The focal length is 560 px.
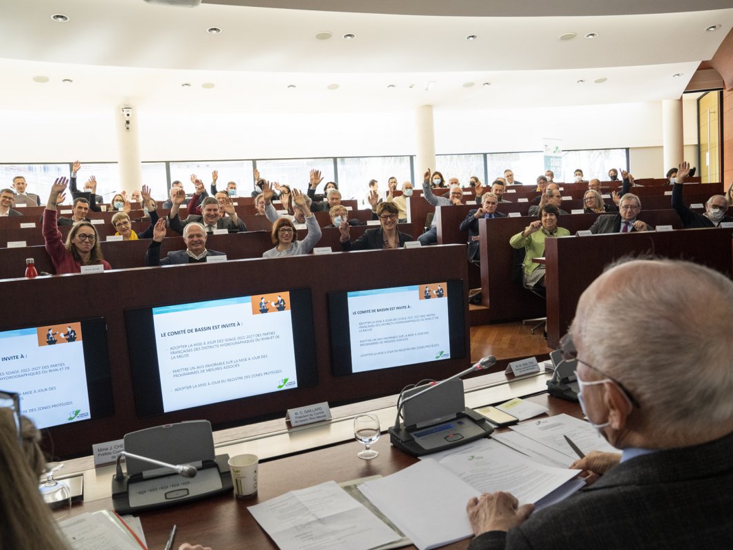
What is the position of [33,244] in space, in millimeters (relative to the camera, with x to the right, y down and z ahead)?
(-3132, -288, 5343)

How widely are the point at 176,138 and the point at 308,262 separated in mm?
11501

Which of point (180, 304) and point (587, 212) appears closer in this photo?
point (180, 304)

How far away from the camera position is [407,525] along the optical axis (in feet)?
3.90

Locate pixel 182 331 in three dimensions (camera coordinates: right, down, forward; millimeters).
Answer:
(-738, 227, 2264)

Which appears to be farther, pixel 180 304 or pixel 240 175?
pixel 240 175

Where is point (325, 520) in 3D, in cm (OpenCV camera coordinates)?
(-9, 54, 123)

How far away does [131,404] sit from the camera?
7.37 ft

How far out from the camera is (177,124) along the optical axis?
12.9 metres

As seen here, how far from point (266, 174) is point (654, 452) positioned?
1380 centimetres

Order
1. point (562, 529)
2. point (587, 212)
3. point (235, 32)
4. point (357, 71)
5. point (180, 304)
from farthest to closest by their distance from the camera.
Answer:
point (357, 71)
point (235, 32)
point (587, 212)
point (180, 304)
point (562, 529)

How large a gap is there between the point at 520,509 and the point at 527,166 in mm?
14779

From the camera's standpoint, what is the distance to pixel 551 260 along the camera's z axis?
4177 millimetres

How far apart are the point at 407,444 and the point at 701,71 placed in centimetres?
1330

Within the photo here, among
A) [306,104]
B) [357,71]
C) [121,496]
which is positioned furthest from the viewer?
[306,104]

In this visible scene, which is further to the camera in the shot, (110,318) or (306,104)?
(306,104)

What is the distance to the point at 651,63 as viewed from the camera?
31.1 feet

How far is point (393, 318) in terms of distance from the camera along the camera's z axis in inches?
104

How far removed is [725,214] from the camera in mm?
5485

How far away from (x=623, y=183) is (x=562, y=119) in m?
7.43

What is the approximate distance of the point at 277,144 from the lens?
44.3 ft

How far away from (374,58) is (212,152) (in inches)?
242

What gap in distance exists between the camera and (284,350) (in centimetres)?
246
